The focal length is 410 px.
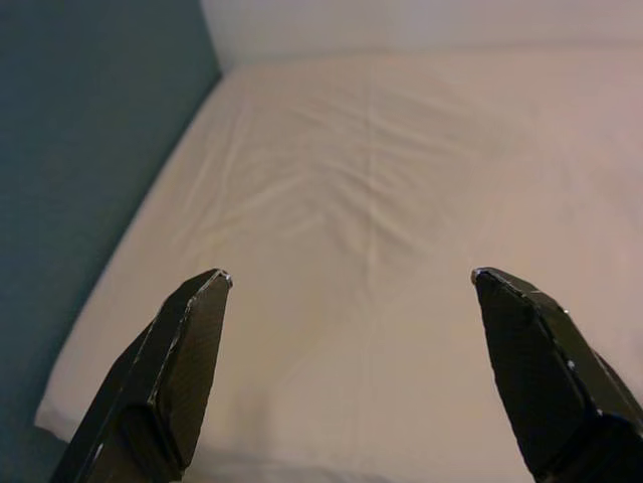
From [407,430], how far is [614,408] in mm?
350

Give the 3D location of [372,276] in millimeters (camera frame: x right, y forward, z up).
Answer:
(58, 498, -44)

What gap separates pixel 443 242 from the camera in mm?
511

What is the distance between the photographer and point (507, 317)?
0.092 metres

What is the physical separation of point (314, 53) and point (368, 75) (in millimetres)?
154

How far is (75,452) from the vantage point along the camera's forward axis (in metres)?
0.060

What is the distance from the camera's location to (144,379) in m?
0.069

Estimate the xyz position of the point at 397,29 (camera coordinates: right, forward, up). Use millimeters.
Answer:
(153, 858, 441)

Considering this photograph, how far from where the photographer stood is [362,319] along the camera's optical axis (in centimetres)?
46.1

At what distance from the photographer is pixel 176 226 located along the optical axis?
611 millimetres

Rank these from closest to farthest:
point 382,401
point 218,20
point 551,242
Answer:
point 382,401, point 551,242, point 218,20

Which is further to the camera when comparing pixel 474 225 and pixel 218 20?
pixel 218 20

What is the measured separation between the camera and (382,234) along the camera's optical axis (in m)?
0.537

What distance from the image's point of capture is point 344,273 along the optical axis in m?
0.508

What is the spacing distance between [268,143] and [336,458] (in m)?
0.529

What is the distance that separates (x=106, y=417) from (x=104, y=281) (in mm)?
553

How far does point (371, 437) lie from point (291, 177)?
0.404 metres

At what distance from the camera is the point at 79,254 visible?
1.758 feet

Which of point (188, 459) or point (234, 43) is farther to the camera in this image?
point (234, 43)

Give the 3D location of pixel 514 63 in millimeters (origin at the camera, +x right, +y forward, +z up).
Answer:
(378, 811, 349)

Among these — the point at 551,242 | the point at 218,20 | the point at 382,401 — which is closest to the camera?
the point at 382,401

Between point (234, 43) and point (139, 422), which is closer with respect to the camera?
point (139, 422)

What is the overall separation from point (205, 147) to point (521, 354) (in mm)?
740
